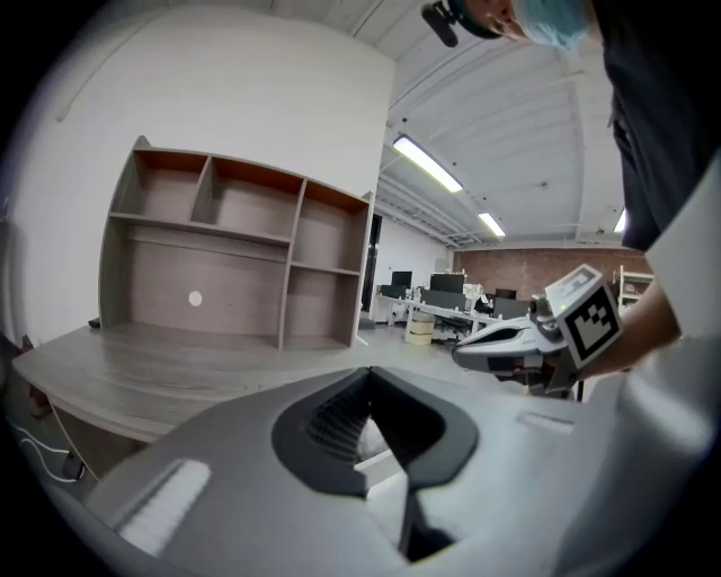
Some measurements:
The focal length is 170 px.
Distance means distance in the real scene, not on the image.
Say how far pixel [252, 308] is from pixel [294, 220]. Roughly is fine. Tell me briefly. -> approx 343 mm
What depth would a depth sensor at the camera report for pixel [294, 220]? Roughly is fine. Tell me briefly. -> Depth: 478 mm.
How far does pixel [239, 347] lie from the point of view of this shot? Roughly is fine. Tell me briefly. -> It's about 427 mm away.
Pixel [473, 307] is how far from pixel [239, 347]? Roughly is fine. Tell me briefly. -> Just about 2508 mm.
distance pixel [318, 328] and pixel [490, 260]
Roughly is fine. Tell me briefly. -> My estimate is 5528 mm.
